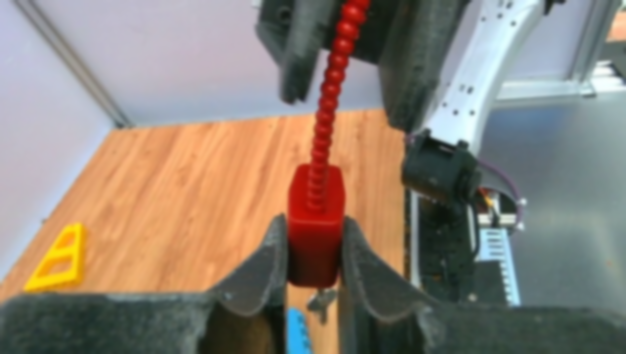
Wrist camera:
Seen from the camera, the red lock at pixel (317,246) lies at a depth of 11.4 centimetres.
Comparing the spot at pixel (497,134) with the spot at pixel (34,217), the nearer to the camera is the spot at pixel (497,134).
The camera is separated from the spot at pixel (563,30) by 60.3 centimetres.
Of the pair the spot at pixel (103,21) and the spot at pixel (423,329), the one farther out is the spot at pixel (103,21).
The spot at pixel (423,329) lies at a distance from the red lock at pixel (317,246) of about 7.9 centimetres.
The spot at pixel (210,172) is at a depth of 72.6 centimetres.
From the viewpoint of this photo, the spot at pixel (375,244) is 53.8 centimetres away.
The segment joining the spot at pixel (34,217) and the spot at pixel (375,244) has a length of 68.2 centimetres.
